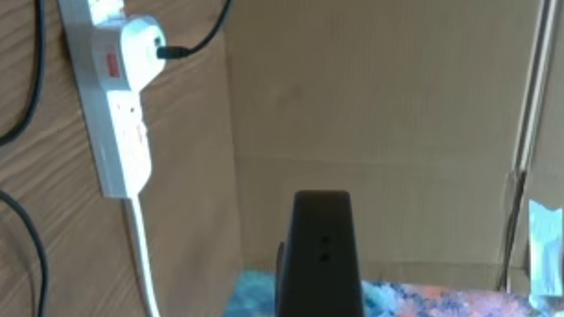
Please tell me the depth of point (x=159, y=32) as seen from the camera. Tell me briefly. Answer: In camera coordinates, point (x=159, y=32) has a depth of 49.6 cm.
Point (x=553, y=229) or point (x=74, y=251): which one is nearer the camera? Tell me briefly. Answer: Of point (x=553, y=229) and point (x=74, y=251), the one in front from the camera's view is point (x=74, y=251).
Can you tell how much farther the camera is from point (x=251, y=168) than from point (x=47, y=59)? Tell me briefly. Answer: Subtracting the depth of point (x=47, y=59) from that of point (x=251, y=168) gives 50.5 cm.
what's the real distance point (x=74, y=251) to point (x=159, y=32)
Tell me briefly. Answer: Straight-line distance, point (x=74, y=251) to point (x=159, y=32): 18.8 cm.
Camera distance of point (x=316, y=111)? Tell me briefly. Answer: Relative to the camera, point (x=316, y=111) sits at a depth of 89.8 cm.
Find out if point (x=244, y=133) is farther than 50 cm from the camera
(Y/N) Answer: Y
